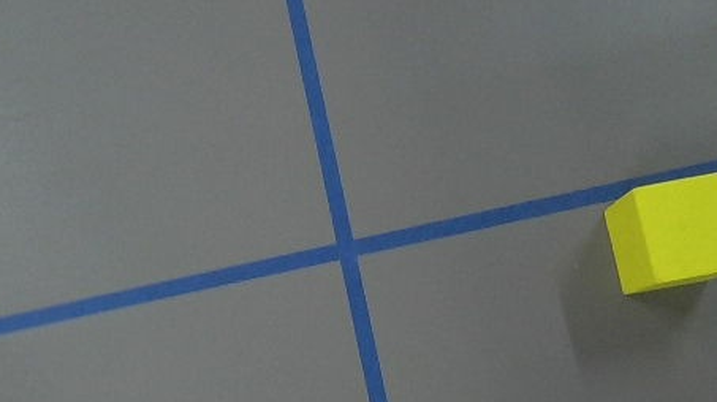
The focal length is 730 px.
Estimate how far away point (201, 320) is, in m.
0.431
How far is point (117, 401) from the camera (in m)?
0.428
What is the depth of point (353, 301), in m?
0.426
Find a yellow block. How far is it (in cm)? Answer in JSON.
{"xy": [679, 233], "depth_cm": 36.6}
